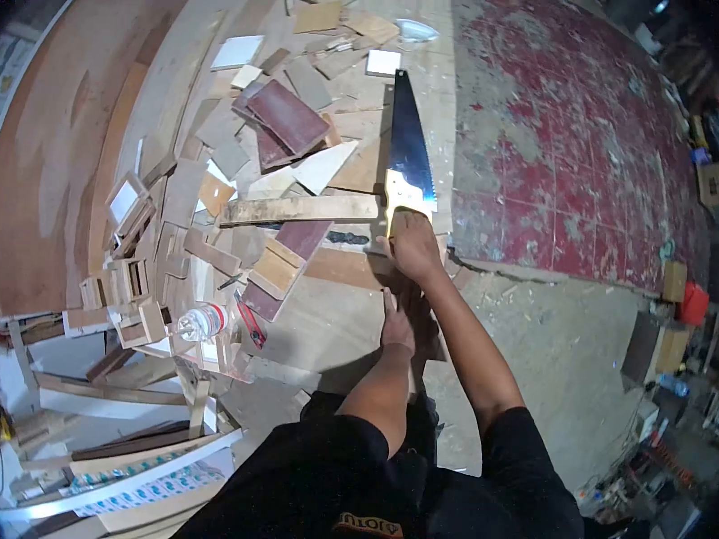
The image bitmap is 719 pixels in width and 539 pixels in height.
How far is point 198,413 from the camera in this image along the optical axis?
1434mm

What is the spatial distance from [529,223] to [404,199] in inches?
37.13

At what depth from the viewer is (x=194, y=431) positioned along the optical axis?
140.0 centimetres

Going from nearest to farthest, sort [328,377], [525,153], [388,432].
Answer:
1. [388,432]
2. [328,377]
3. [525,153]

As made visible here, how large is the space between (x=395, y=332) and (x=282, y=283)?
0.26m

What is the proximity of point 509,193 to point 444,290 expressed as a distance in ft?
3.17

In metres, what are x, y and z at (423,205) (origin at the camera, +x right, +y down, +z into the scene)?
(0.126, -0.126, 0.526)

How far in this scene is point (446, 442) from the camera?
1300mm

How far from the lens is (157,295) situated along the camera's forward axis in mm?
656

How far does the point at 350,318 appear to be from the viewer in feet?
1.99

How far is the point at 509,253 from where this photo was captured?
115.6 centimetres

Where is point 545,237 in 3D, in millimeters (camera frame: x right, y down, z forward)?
(916, -162, 1128)

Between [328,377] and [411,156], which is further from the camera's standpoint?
[328,377]

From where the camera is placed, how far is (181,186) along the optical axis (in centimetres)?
64.6

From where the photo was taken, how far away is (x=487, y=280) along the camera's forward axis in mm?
1297

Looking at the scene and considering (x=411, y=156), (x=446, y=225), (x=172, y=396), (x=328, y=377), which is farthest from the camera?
(x=172, y=396)

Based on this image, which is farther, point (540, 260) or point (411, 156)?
point (540, 260)

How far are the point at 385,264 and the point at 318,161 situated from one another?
0.28 m

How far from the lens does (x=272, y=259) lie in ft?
1.89

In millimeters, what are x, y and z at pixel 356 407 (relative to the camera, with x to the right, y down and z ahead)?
(-2, 151, 278)

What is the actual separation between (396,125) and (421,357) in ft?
1.72

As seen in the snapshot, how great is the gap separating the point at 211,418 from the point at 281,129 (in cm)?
181.8
